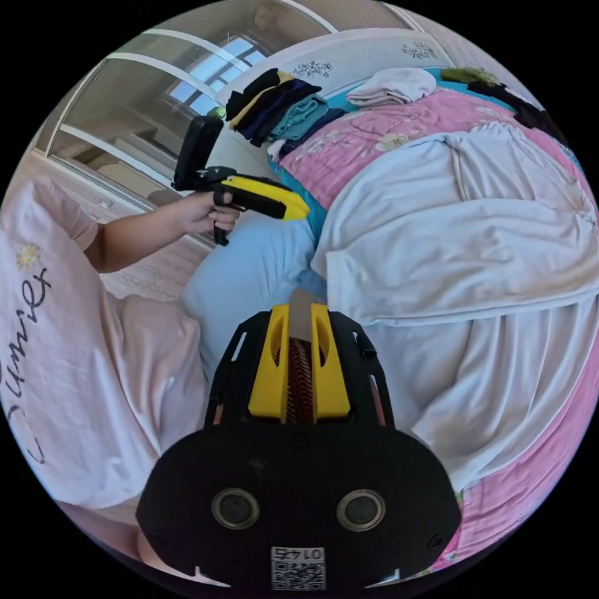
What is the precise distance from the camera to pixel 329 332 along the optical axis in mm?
92

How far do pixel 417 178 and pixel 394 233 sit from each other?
0.418 feet

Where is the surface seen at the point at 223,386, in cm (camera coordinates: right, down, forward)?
(-3.3, 3.4, 6.6)

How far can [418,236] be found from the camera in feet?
0.649

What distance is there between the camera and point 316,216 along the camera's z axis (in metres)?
0.386

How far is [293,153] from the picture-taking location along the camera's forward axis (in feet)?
1.770

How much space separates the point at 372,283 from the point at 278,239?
25.0 cm

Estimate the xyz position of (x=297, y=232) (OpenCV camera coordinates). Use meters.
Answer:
(-0.008, -0.179, 0.401)

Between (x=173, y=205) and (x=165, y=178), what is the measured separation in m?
1.441

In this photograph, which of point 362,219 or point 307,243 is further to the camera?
point 307,243

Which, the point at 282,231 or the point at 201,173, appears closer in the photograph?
the point at 201,173

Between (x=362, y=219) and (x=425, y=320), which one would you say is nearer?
(x=425, y=320)

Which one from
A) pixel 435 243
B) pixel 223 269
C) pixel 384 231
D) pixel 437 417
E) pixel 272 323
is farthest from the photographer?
pixel 223 269

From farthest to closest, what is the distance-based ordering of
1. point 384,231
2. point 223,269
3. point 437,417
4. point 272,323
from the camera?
point 223,269 → point 384,231 → point 437,417 → point 272,323

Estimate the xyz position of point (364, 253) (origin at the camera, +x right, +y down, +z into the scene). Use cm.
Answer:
(9.8, -8.4, 25.6)

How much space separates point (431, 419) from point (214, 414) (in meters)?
0.206

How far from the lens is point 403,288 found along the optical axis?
201 mm

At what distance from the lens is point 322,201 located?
35.4 cm

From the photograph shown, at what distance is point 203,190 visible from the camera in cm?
19.9

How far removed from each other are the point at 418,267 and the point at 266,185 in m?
0.222

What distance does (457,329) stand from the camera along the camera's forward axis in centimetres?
14.4

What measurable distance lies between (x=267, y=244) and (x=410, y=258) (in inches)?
11.72

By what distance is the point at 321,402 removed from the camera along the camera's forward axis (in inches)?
2.41
